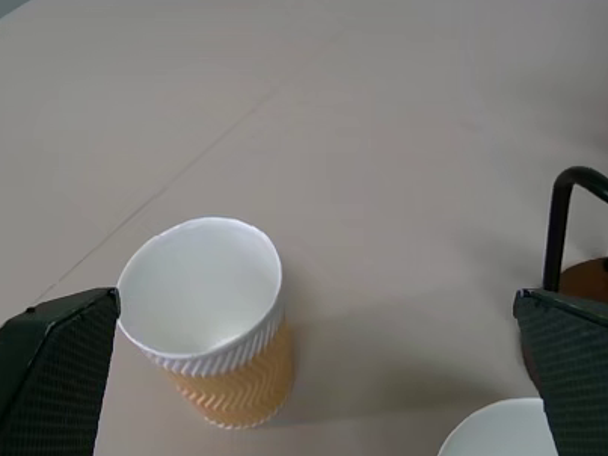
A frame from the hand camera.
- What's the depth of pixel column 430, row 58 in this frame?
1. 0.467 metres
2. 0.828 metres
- 1
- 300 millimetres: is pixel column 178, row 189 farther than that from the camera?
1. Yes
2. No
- 1
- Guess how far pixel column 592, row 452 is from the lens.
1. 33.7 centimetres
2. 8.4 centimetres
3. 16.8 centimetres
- 2
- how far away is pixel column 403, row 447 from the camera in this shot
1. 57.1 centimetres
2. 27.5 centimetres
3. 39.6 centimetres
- 2
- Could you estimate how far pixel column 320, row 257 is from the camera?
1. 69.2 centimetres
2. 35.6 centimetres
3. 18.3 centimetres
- 2
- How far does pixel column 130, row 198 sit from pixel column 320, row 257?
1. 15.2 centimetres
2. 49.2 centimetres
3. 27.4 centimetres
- 1
